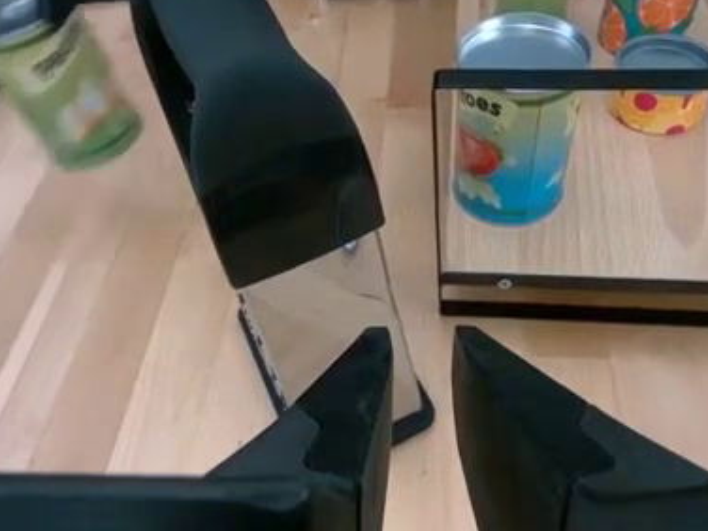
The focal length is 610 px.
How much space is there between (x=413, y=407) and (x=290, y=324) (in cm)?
12.8

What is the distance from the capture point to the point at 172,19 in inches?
6.77

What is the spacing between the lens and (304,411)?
0.241 feet

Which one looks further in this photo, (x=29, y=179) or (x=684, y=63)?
(x=29, y=179)

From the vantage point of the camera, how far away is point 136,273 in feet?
1.39

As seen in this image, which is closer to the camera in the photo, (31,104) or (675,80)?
(675,80)

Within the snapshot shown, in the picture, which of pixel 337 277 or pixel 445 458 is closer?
pixel 337 277

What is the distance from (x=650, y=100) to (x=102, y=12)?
562 mm

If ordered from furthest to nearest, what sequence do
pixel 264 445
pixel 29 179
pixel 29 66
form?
pixel 29 179 > pixel 29 66 > pixel 264 445

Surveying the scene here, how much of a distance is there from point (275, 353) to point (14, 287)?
0.29 meters

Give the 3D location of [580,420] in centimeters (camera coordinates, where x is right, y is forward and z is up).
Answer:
(2.6, 7.0, -1.8)

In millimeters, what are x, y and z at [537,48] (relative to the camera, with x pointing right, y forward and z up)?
(93, 302, 110)

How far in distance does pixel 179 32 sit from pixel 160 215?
1.004 feet

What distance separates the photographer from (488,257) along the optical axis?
0.35 metres

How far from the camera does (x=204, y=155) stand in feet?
0.53

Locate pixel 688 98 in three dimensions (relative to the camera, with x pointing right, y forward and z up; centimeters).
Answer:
(20.6, 36.7, 10.3)

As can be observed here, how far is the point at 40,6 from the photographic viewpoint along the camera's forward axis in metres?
0.34

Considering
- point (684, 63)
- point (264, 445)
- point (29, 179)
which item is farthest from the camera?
point (29, 179)

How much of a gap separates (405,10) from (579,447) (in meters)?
0.59

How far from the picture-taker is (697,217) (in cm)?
34.7

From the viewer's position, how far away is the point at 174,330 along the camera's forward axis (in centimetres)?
39.4

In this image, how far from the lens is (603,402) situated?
13.18 inches

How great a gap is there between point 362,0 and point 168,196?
0.30m
